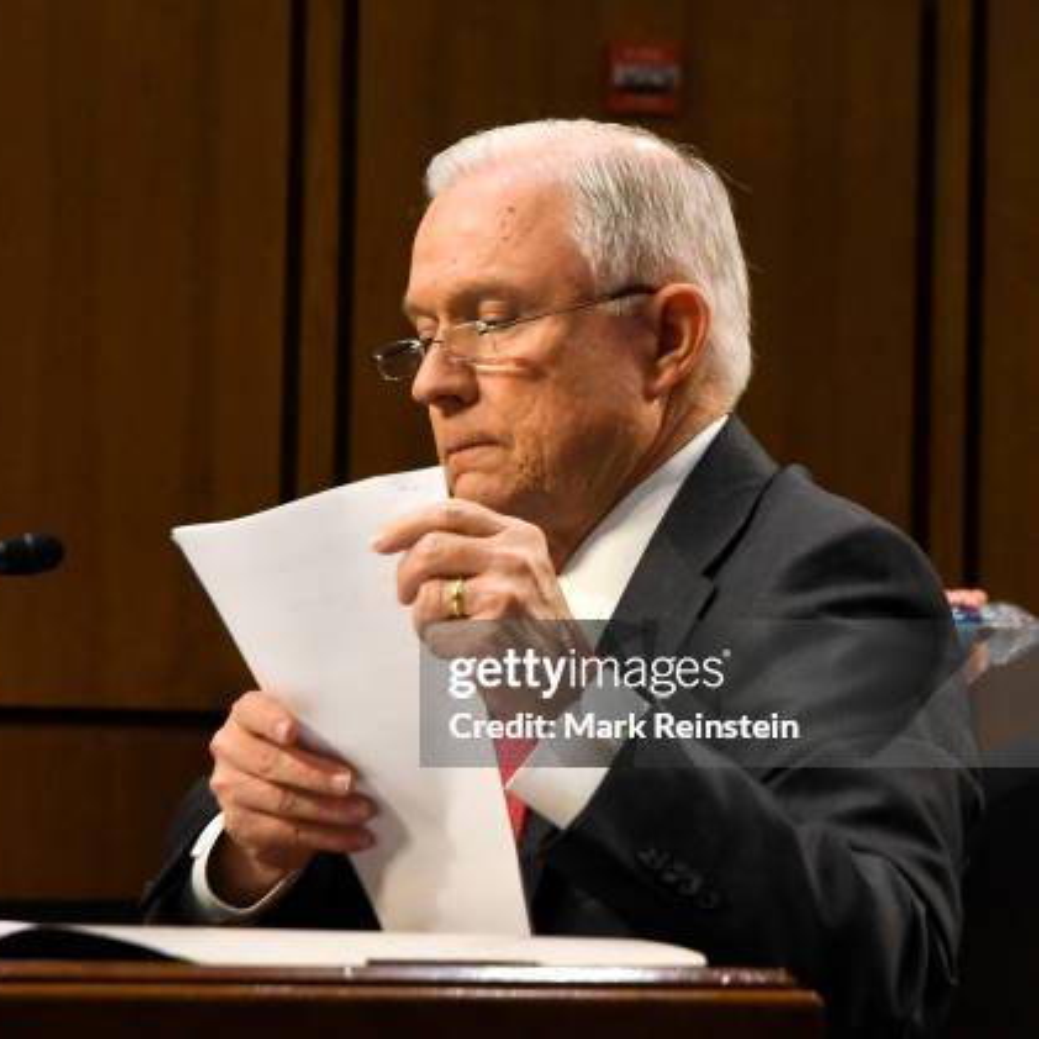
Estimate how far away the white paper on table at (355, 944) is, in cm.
505.0
